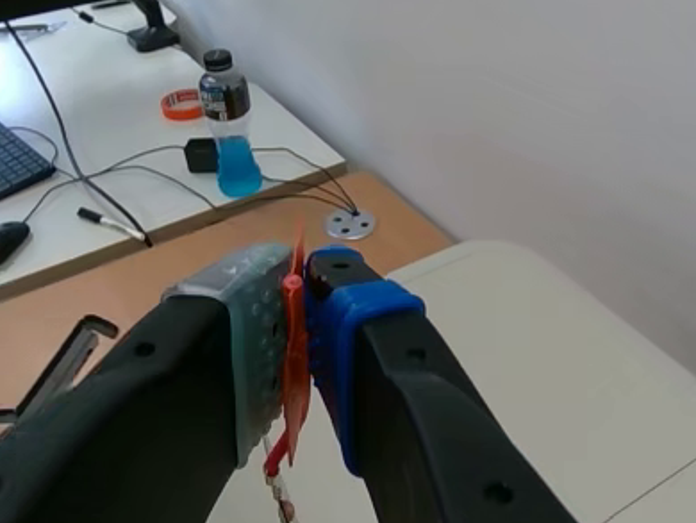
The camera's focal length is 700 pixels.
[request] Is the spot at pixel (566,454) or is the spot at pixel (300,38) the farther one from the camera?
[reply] spot at pixel (300,38)
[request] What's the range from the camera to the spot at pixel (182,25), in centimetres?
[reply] 167.8
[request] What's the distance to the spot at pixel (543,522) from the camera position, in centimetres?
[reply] 6.2
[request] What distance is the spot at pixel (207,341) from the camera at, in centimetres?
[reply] 9.7
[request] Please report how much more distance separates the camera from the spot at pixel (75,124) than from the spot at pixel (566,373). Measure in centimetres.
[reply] 76.8
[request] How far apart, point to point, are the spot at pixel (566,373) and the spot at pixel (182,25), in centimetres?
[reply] 144.2
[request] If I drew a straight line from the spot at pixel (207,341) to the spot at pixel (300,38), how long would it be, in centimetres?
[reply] 115.0
